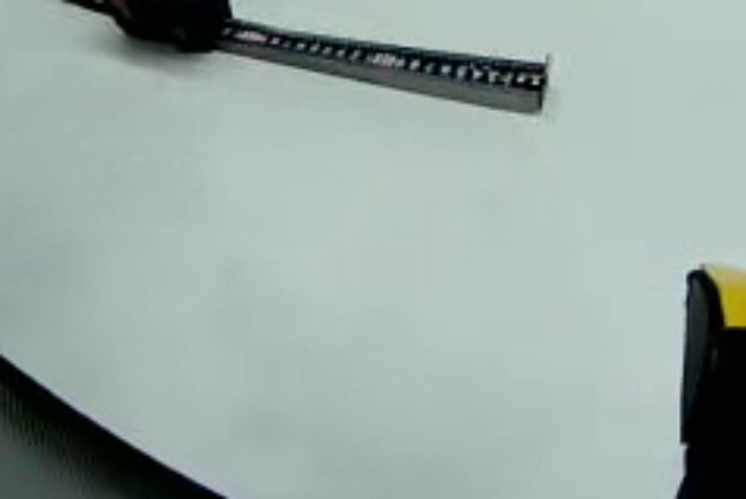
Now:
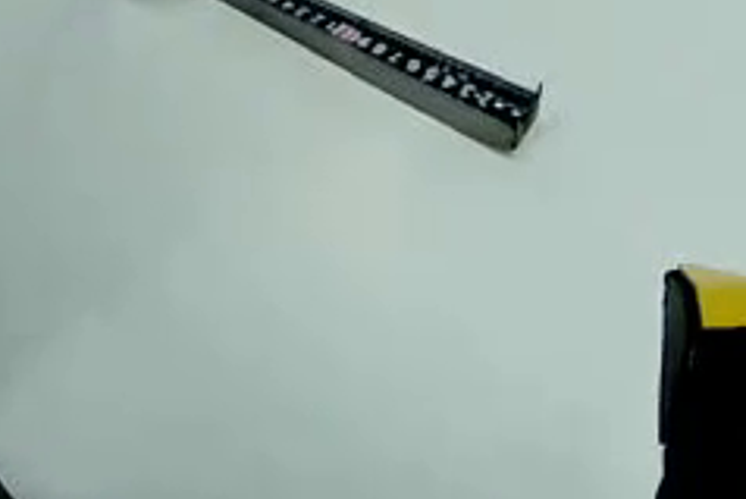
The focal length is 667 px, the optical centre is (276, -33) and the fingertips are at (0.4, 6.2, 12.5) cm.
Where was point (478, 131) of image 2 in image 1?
[511, 105]
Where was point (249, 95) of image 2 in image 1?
[313, 130]
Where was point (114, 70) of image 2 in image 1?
[185, 138]
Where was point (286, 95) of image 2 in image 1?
[345, 121]
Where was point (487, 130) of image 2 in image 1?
[518, 102]
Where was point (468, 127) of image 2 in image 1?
[503, 103]
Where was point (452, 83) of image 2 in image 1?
[480, 74]
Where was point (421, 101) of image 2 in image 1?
[460, 95]
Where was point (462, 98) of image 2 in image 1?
[491, 83]
